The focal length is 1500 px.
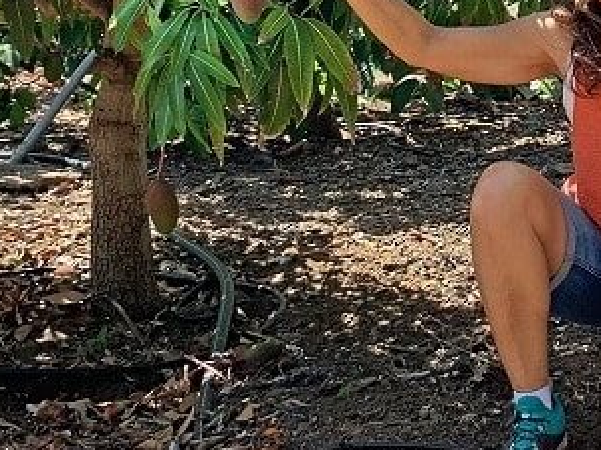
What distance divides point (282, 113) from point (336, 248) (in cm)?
189

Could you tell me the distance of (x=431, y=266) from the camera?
12.7ft

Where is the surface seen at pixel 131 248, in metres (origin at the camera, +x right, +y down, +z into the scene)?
(-0.38, 0.05, 3.41)

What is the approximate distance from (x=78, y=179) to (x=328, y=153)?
1.01 meters

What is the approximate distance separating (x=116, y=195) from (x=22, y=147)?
2013 millimetres

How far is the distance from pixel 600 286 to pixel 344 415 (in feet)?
1.96

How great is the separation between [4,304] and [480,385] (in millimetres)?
1263

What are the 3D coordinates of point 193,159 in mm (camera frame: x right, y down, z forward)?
(-388, -239, 5497)

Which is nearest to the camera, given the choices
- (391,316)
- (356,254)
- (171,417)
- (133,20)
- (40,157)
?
(133,20)

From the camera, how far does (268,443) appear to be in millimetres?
2686

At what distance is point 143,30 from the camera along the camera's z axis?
2546 millimetres

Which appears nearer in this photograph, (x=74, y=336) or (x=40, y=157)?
(x=74, y=336)

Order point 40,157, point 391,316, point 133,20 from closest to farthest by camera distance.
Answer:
point 133,20, point 391,316, point 40,157

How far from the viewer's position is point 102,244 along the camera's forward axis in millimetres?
3414

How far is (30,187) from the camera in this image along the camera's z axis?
16.3 feet

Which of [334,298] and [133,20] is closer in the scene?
[133,20]

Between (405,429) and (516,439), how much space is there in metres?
0.35

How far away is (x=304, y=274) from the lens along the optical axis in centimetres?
384

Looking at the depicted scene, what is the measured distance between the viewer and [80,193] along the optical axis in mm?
4889

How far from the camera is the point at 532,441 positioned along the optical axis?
2.34 m

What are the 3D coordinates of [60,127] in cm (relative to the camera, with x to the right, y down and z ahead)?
(-99, -40, 627)

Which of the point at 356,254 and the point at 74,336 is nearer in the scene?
the point at 74,336

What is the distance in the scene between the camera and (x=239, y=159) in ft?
18.1
